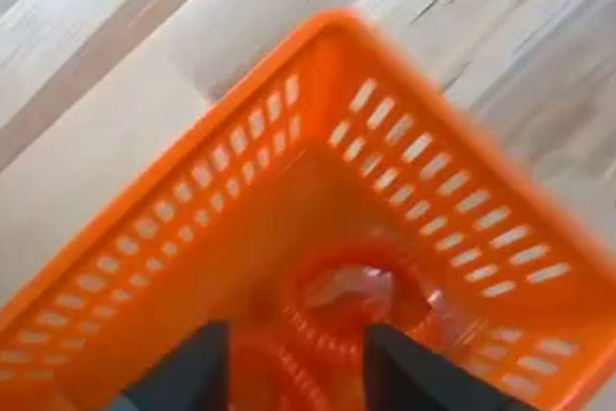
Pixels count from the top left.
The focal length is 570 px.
Q: How much left-right adjustment before the fingers are lined up with the basket at pixel (333, 154)?
A: Should be 0.6 in to the right.
Q: How far should the end effector advance along its axis to be level with the basket at pixel (333, 154)?
A: 3.5 in ahead.
